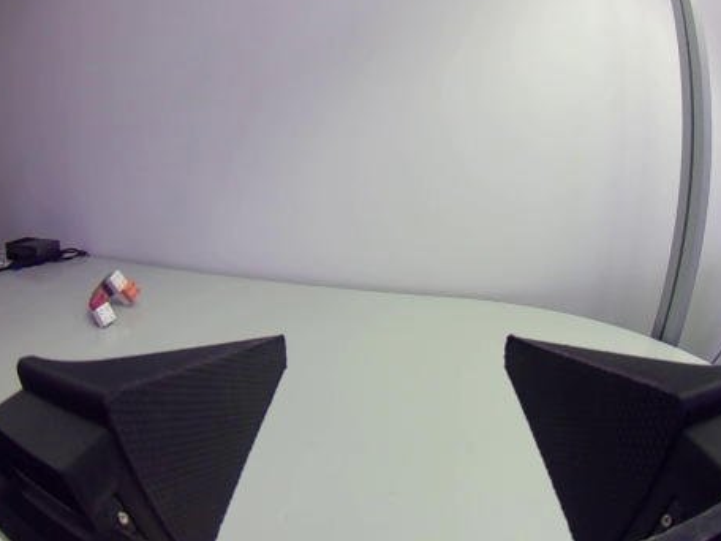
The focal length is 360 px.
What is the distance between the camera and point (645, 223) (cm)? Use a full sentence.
Point (645, 223) appears at a camera distance of 67.9 cm.
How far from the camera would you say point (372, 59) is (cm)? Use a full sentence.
Point (372, 59) appears at a camera distance of 69.0 cm.
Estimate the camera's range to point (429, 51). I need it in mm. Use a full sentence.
The camera sees point (429, 51) at a depth of 668 mm.
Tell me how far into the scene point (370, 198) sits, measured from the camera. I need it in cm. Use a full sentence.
Point (370, 198) has a depth from the camera of 76.9 cm.
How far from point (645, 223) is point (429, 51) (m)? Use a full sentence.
Point (429, 51) and point (645, 223) sit about 0.669 m from each other.
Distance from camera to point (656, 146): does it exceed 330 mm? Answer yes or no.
yes
